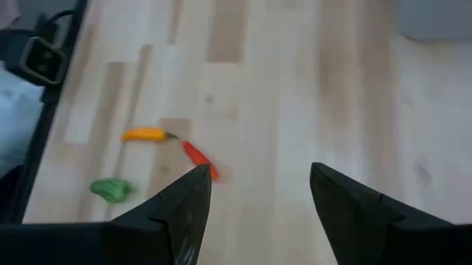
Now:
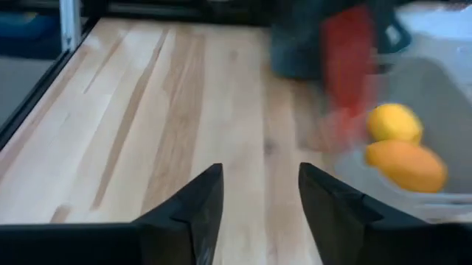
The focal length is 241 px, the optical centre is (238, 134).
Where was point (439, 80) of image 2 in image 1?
out of view
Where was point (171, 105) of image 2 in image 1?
out of view
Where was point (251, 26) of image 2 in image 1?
out of view
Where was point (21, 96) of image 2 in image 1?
out of view
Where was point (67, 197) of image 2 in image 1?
[141, 41]
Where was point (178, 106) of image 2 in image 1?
out of view
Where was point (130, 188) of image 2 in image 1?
[189, 30]
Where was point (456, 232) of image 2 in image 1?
on the gripper
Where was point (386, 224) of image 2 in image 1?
on the gripper
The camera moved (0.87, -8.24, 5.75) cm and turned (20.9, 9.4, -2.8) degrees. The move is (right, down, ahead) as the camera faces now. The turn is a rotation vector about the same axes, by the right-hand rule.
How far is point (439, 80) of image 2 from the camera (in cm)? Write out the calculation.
Same point in image 1: out of view, so can't triangulate
Estimated depth ≈ 30.9 cm
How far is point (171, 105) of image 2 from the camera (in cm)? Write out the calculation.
Same point in image 1: out of view, so can't triangulate
Estimated depth ≈ 34.6 cm
